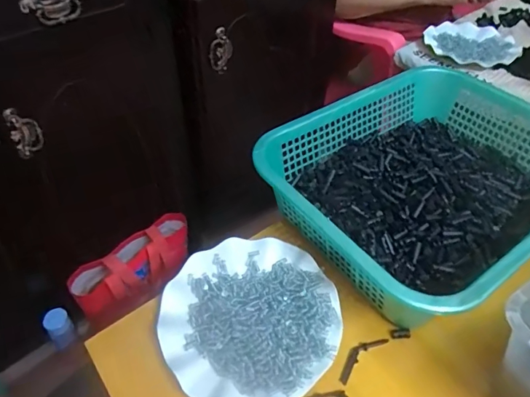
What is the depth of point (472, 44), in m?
0.92
